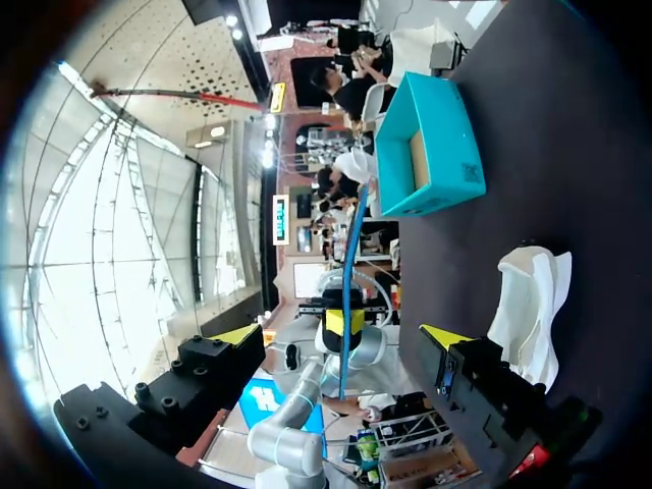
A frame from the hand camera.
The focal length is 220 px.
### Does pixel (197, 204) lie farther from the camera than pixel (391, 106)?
Yes

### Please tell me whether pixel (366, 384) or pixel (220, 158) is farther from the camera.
Pixel (220, 158)

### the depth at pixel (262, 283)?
7.1m

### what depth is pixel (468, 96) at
0.3m

